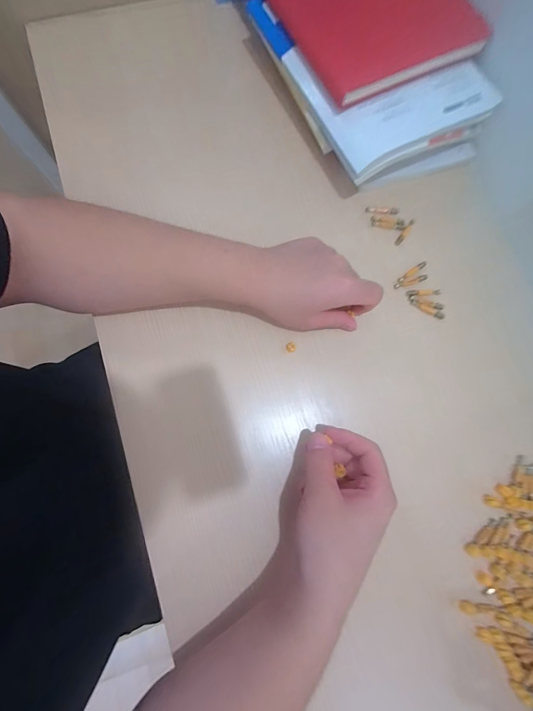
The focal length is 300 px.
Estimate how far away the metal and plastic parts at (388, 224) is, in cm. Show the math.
Edges: (370, 222), (405, 224)
Real size ≈ 4.3 cm
Apparent size = √((405 − 370)² + (224 − 222)²) = 35 px
Distance from the camera = focal length × real size / apparent size = 300 × 4.3 / 35 = 36.9 cm
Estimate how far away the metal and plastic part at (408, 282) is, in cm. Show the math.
Edges: (394, 284), (427, 278)
Real size ≈ 3.9 cm
Apparent size = √((427 − 394)² + (284 − 278)²) = 34 px
Distance from the camera = focal length × real size / apparent size = 300 × 3.9 / 34 = 34.4 cm
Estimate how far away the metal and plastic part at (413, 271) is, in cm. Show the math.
Edges: (397, 281), (426, 262)
Real size ≈ 4.1 cm
Apparent size = √((426 − 397)² + (281 − 262)²) = 35 px
Distance from the camera = focal length × real size / apparent size = 300 × 4.1 / 35 = 35.1 cm
